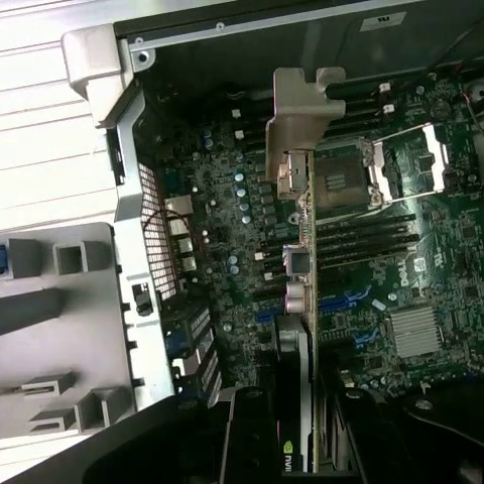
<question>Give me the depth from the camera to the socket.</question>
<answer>386 millimeters.</answer>
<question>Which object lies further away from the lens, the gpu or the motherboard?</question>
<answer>The motherboard.</answer>
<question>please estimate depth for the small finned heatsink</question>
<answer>387 millimeters.</answer>
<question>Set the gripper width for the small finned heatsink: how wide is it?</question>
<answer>43 millimeters.</answer>
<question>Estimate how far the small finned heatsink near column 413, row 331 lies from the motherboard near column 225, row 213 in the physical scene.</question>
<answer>217 millimeters.</answer>
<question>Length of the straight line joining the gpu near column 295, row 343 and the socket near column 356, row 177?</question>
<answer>272 millimeters.</answer>
